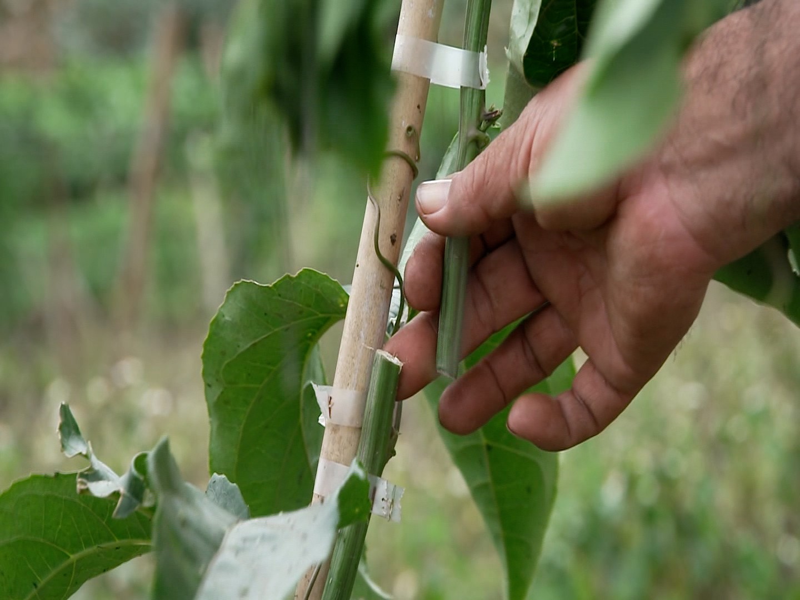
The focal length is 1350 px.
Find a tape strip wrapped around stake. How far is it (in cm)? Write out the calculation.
Position in the image: (441, 63)
Endpoints: (394, 51), (488, 75)
Apparent size = sqrt((488 - 394)^2 + (75 - 51)^2) = 97 px
Real size ≈ 3.8 cm
Distance from the camera = focal length * real size / apparent size = 1350 * 3.8 / 97 = 52.9 cm
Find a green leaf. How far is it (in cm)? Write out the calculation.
Position in the image: (267, 384)
Endpoints: (253, 514), (281, 278)
Apparent size = sqrt((281 - 253)^2 + (514 - 278)^2) = 238 px
Real size ≈ 11.1 cm
Distance from the camera = focal length * real size / apparent size = 1350 * 11.1 / 238 = 63.0 cm
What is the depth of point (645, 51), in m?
0.26
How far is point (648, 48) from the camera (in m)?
0.26
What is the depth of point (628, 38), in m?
0.26
